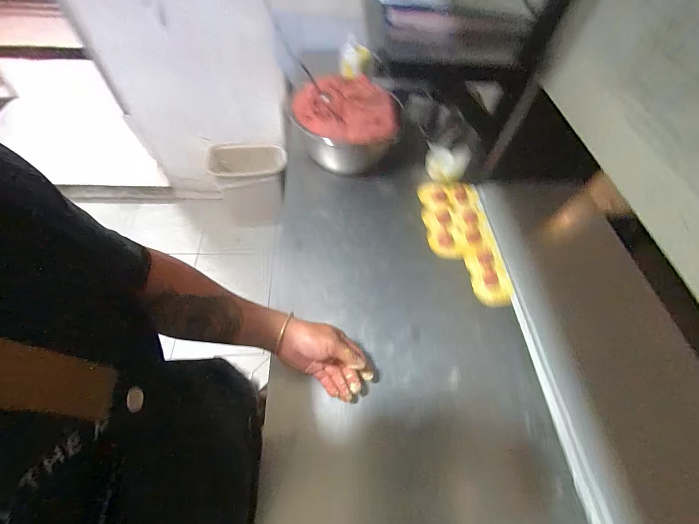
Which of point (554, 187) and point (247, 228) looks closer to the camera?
point (554, 187)

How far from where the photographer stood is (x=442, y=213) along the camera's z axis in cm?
72.2

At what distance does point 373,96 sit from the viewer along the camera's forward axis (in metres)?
0.719

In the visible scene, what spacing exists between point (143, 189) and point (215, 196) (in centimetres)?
39.7

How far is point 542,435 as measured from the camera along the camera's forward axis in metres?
0.487

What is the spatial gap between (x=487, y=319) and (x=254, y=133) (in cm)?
122.4

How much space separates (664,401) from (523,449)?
372 millimetres

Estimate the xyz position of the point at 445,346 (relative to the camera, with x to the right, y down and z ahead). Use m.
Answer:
(0.177, 0.155, 0.546)

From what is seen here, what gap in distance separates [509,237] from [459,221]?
0.255 meters

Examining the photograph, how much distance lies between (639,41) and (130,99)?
1765 millimetres

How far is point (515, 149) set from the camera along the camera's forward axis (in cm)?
72.8

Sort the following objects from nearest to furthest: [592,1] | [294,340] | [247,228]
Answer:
[294,340] → [592,1] → [247,228]

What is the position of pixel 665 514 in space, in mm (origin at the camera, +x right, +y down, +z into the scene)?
(573, 459, 540)

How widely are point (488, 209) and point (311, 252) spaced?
959 millimetres

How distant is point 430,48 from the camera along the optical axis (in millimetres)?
648

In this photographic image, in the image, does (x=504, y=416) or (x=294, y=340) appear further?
(x=504, y=416)

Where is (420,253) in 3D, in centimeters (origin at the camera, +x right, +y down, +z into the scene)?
(15.0, -1.8, 62.7)

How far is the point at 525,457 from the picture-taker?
1.583 ft

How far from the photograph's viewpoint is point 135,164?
1.603m

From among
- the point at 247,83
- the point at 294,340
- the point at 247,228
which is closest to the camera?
the point at 294,340

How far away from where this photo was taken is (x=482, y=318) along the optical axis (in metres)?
0.579

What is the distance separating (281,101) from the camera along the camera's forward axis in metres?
1.104

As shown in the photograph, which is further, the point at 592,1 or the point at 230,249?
the point at 230,249
